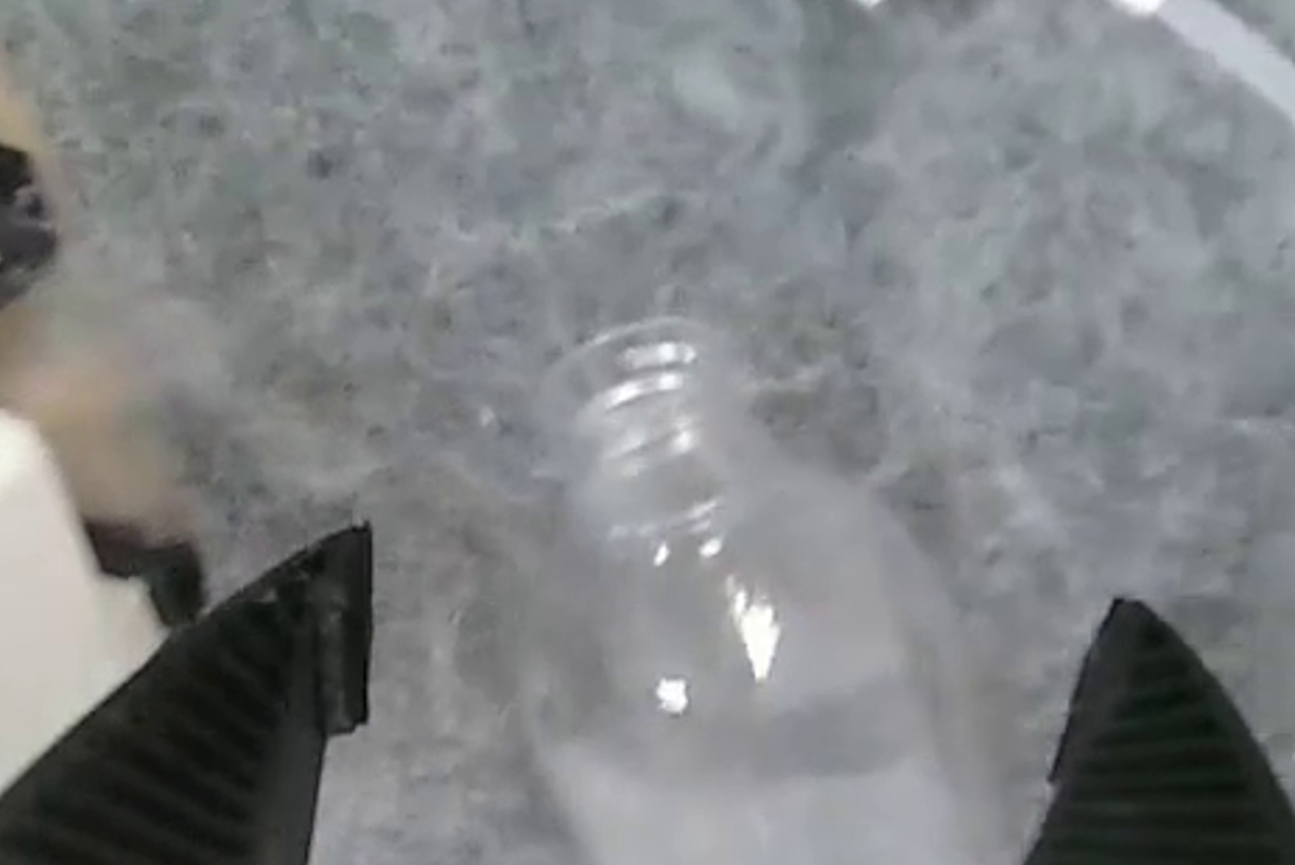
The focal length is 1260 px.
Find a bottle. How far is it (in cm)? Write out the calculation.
Location: (750, 709)
Edge pixels: (534, 749), (954, 640)
Size in pixels = √((954 − 534)² + (749 − 640)²) = 434 px
Real size ≈ 5.7 cm
Depth = focal length × real size / size in pixels = 1260 × 5.7 / 434 = 16.5 cm
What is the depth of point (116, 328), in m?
0.159
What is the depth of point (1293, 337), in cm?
12.0
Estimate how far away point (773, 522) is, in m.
0.145
